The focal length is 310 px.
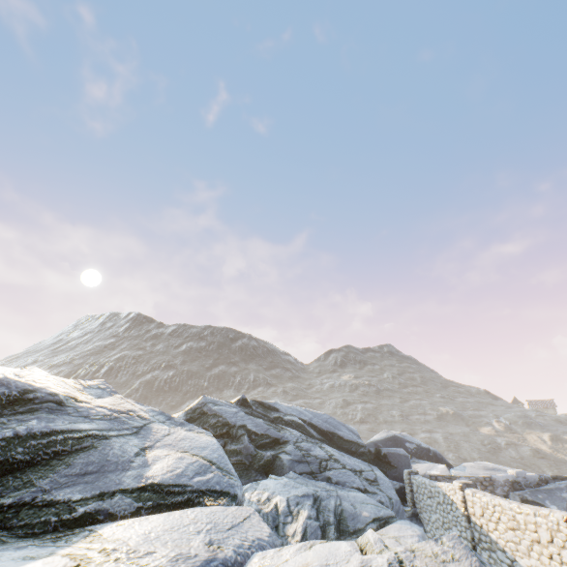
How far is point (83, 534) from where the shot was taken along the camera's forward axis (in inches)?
203

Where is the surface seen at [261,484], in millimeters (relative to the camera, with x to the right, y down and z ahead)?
(-816, 7538, 11172)

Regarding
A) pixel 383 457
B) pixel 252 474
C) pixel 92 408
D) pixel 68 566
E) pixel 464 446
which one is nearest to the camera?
pixel 68 566

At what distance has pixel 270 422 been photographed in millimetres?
18059

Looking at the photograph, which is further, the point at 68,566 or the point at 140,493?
the point at 140,493

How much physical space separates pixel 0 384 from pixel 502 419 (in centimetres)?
8694

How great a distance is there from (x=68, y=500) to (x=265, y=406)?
595 inches

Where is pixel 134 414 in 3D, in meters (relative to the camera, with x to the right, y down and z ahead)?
(-5.53, 4.95, 11.17)

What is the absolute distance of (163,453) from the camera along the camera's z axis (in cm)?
903

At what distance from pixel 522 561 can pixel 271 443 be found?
1056cm

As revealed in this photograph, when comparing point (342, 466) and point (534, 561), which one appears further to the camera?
point (342, 466)

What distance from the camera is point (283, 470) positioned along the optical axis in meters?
14.3

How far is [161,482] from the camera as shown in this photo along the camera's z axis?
284 inches

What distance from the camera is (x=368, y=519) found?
32.4 feet

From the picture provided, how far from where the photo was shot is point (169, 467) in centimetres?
818

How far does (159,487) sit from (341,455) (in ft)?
41.4

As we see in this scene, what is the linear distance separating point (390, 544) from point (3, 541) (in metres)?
8.85

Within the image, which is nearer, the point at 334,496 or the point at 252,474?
the point at 334,496

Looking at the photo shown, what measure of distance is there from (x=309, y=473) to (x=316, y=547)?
11.2 meters

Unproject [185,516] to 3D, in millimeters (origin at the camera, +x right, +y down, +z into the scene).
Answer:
(-1919, 4591, 5834)

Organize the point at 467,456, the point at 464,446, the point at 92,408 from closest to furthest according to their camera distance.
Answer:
the point at 92,408 → the point at 467,456 → the point at 464,446

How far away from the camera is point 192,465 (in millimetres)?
8577

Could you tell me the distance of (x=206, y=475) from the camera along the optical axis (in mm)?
8148
